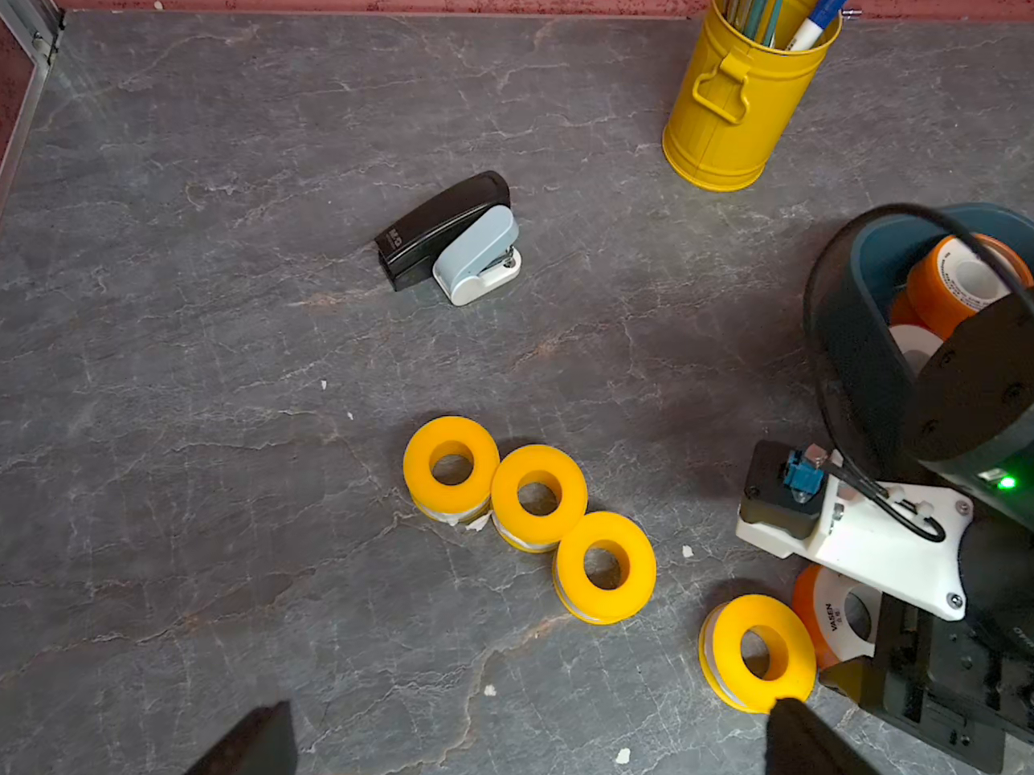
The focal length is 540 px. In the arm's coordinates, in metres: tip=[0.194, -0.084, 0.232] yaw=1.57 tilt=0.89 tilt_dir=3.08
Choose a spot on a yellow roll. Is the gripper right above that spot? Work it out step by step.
Yellow roll: pixel (604, 532)
Where the gripper would land: (493, 697)
Offset right in the picture ≈ 0.062 m
Offset up in the picture ≈ 0.083 m
Picture right, in the arm's axes = (cos(yaw), sin(yaw)) = (cos(1.57), sin(1.57)) = (0.001, 1.000)
Picture up, in the arm's axes = (-sin(yaw), cos(yaw)) = (-1.000, 0.001)
Move = offset right · picture right + offset up · picture up = 0.062 · (0.001, 1.000) + 0.083 · (-1.000, 0.001) = (-0.083, 0.062) m
Goal = tip + move = (0.194, -0.084) + (-0.083, 0.062) = (0.111, -0.022) m
Length of the move = √((-0.083)² + 0.062²) = 0.104 m
Lined up (within 0.02 m)? 0.104 ≥ 0.02, so no
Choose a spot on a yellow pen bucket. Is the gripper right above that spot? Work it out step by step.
Yellow pen bucket: pixel (743, 87)
Where the gripper would land: (493, 697)
Offset right in the picture ≈ 0.162 m
Offset up in the picture ≈ 0.359 m
Picture right, in the arm's axes = (cos(yaw), sin(yaw)) = (cos(1.57), sin(1.57)) = (0.001, 1.000)
Picture up, in the arm's axes = (-sin(yaw), cos(yaw)) = (-1.000, 0.001)
Move = offset right · picture right + offset up · picture up = 0.162 · (0.001, 1.000) + 0.359 · (-1.000, 0.001) = (-0.359, 0.162) m
Goal = tip + move = (0.194, -0.084) + (-0.359, 0.162) = (-0.165, 0.078) m
Length of the move = √((-0.359)² + 0.162²) = 0.394 m
Lined up (within 0.02 m)? 0.394 ≥ 0.02, so no
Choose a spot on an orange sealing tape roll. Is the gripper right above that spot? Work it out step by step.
Orange sealing tape roll: pixel (448, 438)
Where the gripper would land: (493, 697)
Offset right in the picture ≈ -0.031 m
Offset up in the picture ≈ 0.135 m
Picture right, in the arm's axes = (cos(yaw), sin(yaw)) = (cos(1.57), sin(1.57)) = (0.001, 1.000)
Picture up, in the arm's axes = (-sin(yaw), cos(yaw)) = (-1.000, 0.001)
Move = offset right · picture right + offset up · picture up = -0.031 · (0.001, 1.000) + 0.135 · (-1.000, 0.001) = (-0.135, -0.031) m
Goal = tip + move = (0.194, -0.084) + (-0.135, -0.031) = (0.059, -0.115) m
Length of the move = √((-0.135)² + (-0.031)²) = 0.139 m
Lined up (within 0.02 m)? 0.139 ≥ 0.02, so no
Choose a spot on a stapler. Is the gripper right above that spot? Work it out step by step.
Stapler: pixel (416, 240)
Where the gripper would land: (493, 697)
Offset right in the picture ≈ -0.060 m
Offset up in the picture ≈ 0.266 m
Picture right, in the arm's axes = (cos(yaw), sin(yaw)) = (cos(1.57), sin(1.57)) = (0.001, 1.000)
Picture up, in the arm's axes = (-sin(yaw), cos(yaw)) = (-1.000, 0.001)
Move = offset right · picture right + offset up · picture up = -0.060 · (0.001, 1.000) + 0.266 · (-1.000, 0.001) = (-0.266, -0.060) m
Goal = tip + move = (0.194, -0.084) + (-0.266, -0.060) = (-0.072, -0.144) m
Length of the move = √((-0.266)² + (-0.060)²) = 0.273 m
Lined up (within 0.02 m)? 0.273 ≥ 0.02, so no
